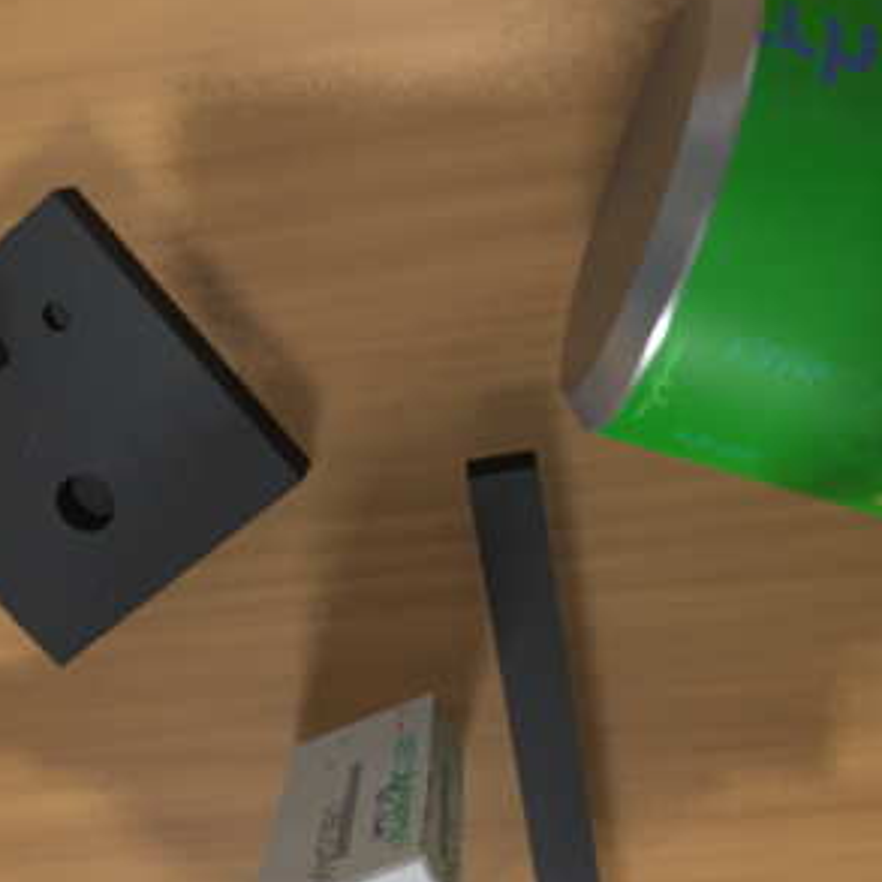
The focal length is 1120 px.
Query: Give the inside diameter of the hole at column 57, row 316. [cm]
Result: 0.5
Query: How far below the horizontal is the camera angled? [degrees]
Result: 74
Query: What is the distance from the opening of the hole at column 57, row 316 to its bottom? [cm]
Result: 0.4
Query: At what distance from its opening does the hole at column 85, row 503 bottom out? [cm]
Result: 0.9
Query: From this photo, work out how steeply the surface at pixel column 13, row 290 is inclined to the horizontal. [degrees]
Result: 0
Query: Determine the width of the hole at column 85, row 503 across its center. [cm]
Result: 1.1
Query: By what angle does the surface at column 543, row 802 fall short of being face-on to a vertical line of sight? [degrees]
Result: 0
